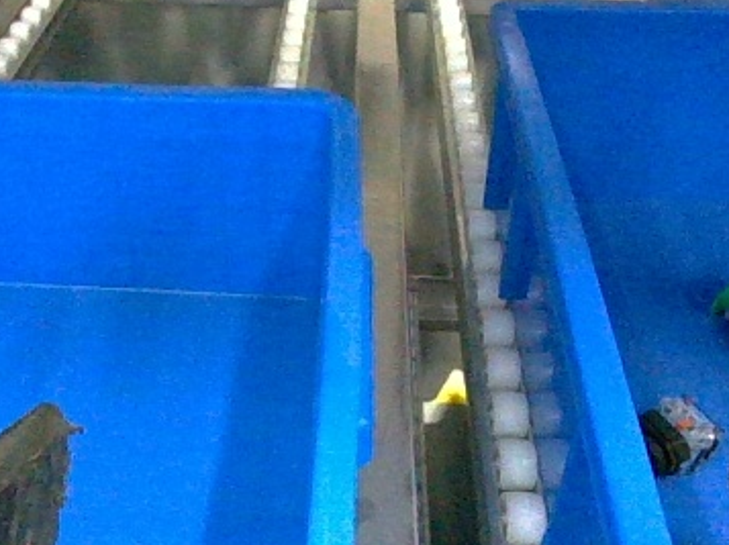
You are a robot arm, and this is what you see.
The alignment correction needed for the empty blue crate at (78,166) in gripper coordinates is 155 mm to the left and 131 mm down.
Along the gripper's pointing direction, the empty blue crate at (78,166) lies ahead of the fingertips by 383 mm.
